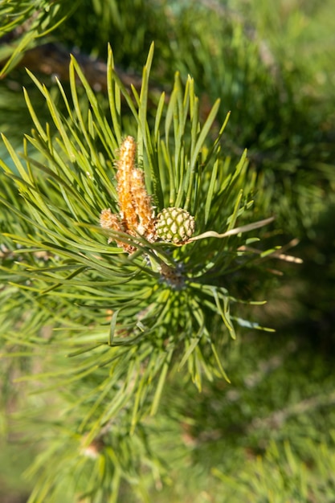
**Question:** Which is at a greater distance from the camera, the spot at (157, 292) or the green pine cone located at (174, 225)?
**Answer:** the spot at (157, 292)

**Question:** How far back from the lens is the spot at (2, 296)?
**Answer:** approximately 33.0 centimetres

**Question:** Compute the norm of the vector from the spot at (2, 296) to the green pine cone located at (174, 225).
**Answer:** approximately 10.7 centimetres

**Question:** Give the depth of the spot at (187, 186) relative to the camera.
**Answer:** approximately 27.7 centimetres

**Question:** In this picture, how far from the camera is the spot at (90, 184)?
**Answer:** approximately 27.2 centimetres

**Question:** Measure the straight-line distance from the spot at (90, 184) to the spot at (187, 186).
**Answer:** approximately 3.7 centimetres

